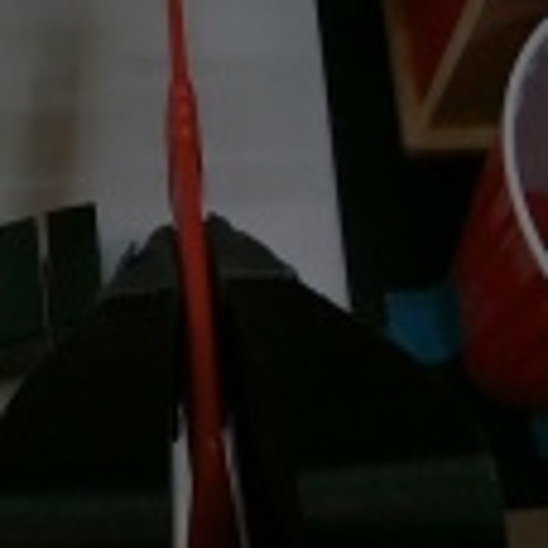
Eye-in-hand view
> Tell me how far into the scene the surface at 242,21 sits, measured from the camera. [centimetres]
approximately 37 cm
> Tell me how far into the scene the surface at 252,511 sits, measured from the camera. [centimetres]
approximately 11 cm
> Tell me how far into the scene the surface at 459,473 sits, measured from the camera. [centimetres]
approximately 8 cm
> Tell me how far into the scene the surface at 545,55 sits, measured from the camera. [centimetres]
approximately 25 cm
> Tell me how far into the scene the surface at 218,108 sits, measured from the camera. [centimetres]
approximately 36 cm
> Tell me how far into the scene the surface at 324,237 sits, measured from the camera. [centimetres]
approximately 35 cm
> how far is it the surface at 324,237 to the surface at 353,468
[centimetres]
approximately 27 cm
> Quick one: depth of the surface at 353,468? [centimetres]
approximately 8 cm
